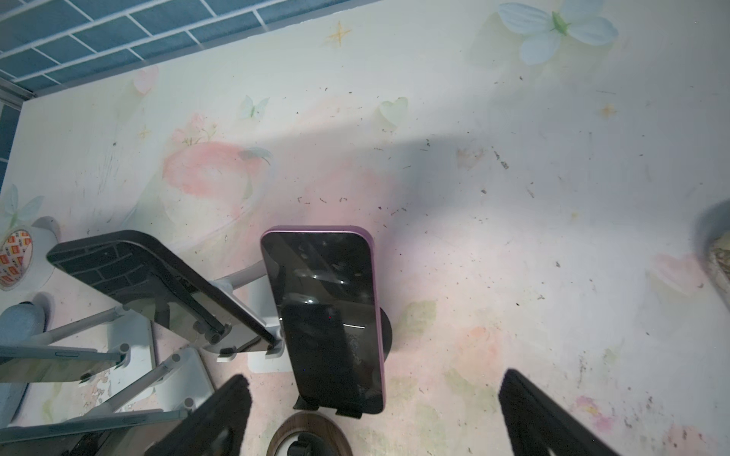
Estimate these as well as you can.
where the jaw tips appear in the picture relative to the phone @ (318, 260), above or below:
Below.
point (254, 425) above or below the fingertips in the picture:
Below.
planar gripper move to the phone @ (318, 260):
Left: 3.0 cm and up: 0.7 cm.
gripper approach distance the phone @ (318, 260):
7.0 cm.
